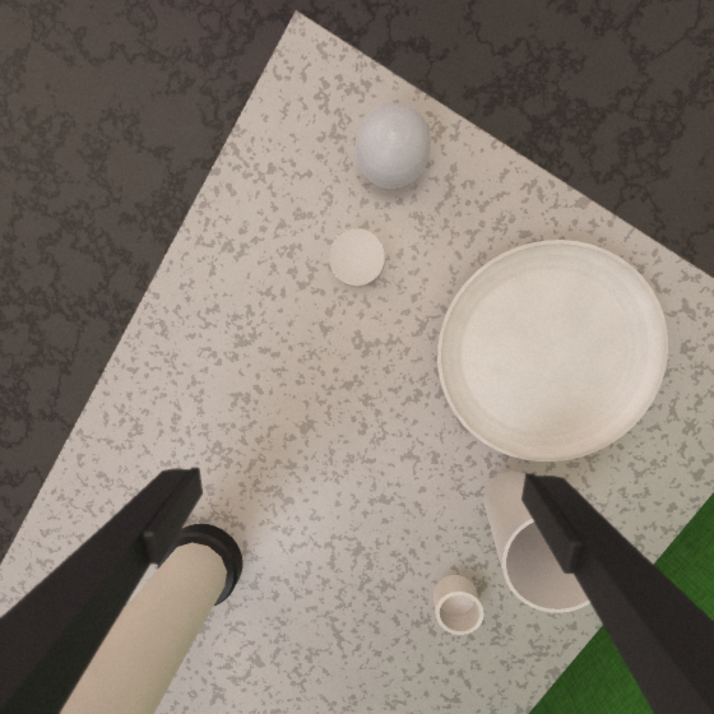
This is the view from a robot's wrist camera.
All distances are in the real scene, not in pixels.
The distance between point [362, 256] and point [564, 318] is 8.1 inches.
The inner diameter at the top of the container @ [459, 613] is 1.6 inches.
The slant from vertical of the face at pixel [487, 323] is 90 degrees.
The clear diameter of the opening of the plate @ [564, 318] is 8.1 inches.
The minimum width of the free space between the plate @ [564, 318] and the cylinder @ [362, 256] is 2.9 inches.
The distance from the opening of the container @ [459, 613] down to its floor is 0.8 inches.
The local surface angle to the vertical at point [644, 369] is 64 degrees.
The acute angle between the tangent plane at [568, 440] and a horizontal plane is 24 degrees.
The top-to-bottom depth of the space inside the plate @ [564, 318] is 0.5 inches.
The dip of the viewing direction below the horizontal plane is 82 degrees.
